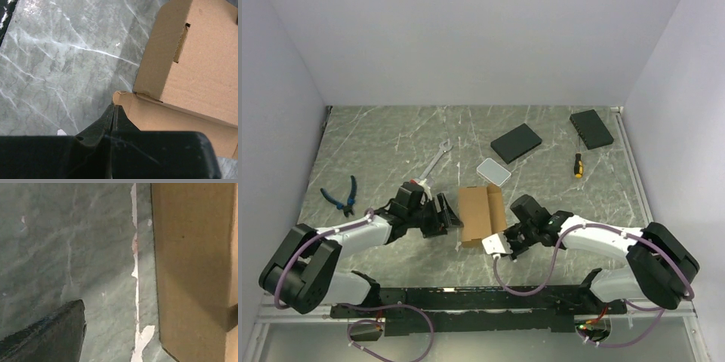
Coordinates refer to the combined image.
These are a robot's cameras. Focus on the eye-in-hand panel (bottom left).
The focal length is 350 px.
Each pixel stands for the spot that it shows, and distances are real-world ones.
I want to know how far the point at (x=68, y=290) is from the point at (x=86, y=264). Approx. 1.3 cm.
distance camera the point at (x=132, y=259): Approx. 16.7 cm.
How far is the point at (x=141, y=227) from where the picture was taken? Approx. 16.3 cm.
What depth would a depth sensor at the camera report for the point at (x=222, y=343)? Approx. 15.1 cm.
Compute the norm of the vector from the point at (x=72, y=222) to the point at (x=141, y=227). Approx. 3.5 cm.
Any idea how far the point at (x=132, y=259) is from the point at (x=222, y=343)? Approx. 5.6 cm.
